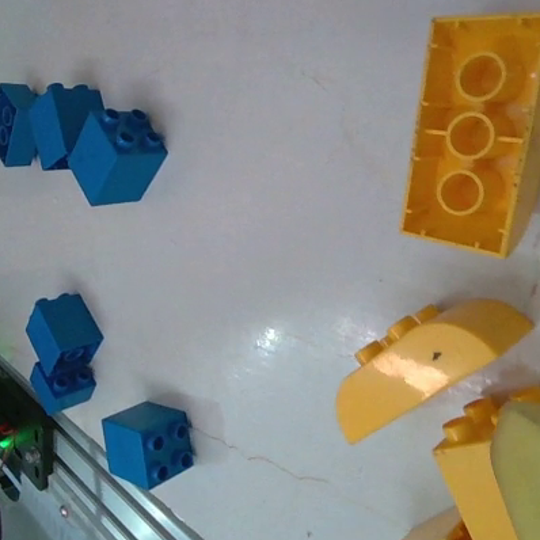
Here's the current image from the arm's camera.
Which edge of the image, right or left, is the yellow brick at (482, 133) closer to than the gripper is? right
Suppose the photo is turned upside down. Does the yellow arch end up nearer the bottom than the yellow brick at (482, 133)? no
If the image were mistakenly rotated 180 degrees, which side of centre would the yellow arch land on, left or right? left
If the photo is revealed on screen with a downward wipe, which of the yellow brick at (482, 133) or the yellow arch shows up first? the yellow brick
